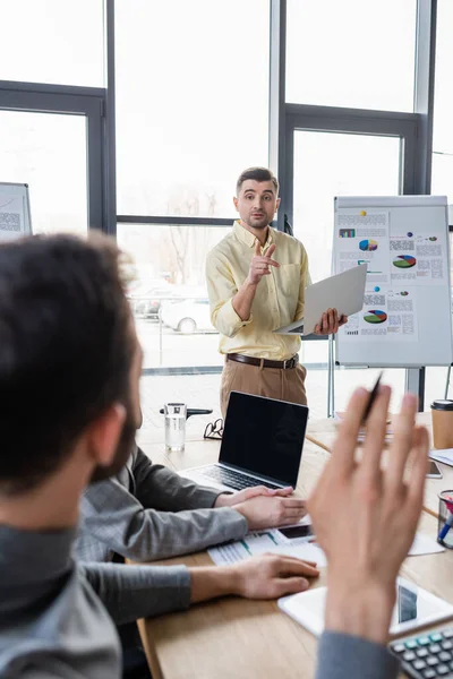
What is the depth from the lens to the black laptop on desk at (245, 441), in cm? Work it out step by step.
Opposite edges: (183, 473), (299, 473)
Actual size parallel to the image plane: about 30.1 cm
Apparent size = 299 - 183 = 116 px
Focal length: about 650 px
Depth = focal length * actual size / apparent size = 650 * 30.1 / 116 = 168.7 cm
